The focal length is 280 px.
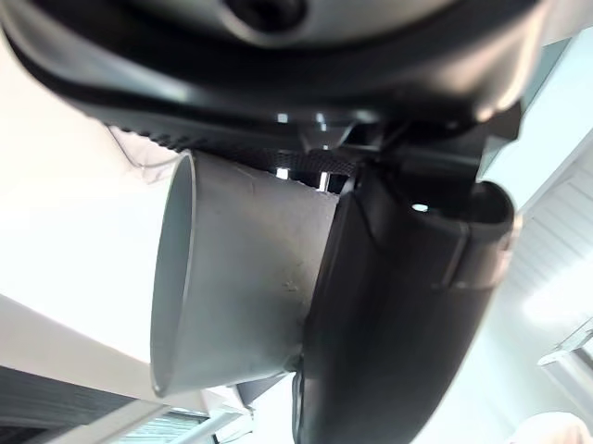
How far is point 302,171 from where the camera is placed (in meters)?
0.098

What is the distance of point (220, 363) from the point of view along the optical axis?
3.43 inches

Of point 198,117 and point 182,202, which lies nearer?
point 198,117

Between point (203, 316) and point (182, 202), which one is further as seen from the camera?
point (182, 202)

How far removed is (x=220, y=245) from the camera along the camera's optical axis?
3.09 inches

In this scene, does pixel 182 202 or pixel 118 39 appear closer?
pixel 118 39

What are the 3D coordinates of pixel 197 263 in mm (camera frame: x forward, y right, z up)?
(76, -30, -8)

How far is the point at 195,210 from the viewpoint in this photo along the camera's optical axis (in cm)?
7.5

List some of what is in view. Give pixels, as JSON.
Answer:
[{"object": "cup", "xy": [242, 278]}]

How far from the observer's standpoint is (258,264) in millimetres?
85

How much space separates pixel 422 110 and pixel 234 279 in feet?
0.207

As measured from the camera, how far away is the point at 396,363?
6.4 cm

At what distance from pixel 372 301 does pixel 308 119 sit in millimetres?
39

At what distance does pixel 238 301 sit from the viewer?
8.3 cm

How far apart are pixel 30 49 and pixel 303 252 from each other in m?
0.074

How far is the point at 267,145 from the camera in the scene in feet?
0.197

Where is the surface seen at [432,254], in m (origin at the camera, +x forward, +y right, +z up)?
(0.051, 0.022, -0.004)

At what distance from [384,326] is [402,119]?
4.2cm
